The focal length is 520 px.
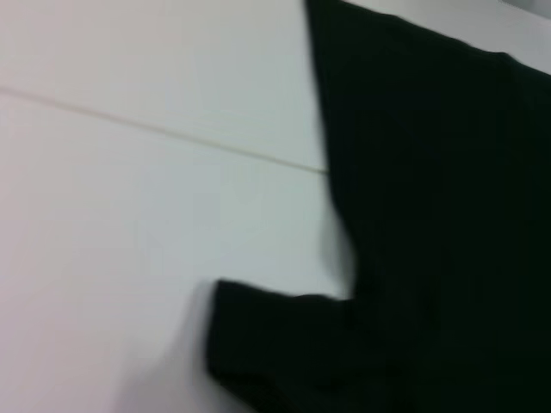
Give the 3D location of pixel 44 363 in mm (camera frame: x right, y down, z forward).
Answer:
(-90, 61, 211)

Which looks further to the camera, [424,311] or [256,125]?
[256,125]

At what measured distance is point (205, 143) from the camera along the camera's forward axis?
0.339 metres

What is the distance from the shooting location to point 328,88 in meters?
0.430

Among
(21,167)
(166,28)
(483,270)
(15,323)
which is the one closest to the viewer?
(15,323)

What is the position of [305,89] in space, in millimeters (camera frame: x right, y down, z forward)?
(29, -99, 429)

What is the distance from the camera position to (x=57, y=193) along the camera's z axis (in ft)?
0.891

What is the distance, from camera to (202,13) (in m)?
0.458

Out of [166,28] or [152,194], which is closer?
[152,194]

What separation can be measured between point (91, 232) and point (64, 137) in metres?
0.069

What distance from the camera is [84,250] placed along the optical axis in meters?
0.255

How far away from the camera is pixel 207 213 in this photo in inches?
11.82

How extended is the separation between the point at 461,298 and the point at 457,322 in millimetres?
20

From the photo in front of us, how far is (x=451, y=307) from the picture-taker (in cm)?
30.0

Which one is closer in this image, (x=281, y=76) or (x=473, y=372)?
(x=473, y=372)

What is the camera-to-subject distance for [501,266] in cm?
33.9

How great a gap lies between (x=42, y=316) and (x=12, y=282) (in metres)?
0.021

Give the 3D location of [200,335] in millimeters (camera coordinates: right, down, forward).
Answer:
(-32, 59, 246)

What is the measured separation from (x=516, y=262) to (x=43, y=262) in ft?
0.931

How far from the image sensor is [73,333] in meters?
0.225

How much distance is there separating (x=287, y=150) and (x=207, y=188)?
0.254 ft

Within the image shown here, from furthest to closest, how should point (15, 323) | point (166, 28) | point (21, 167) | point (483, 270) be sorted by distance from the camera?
point (166, 28), point (483, 270), point (21, 167), point (15, 323)

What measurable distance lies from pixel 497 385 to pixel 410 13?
19.48 inches
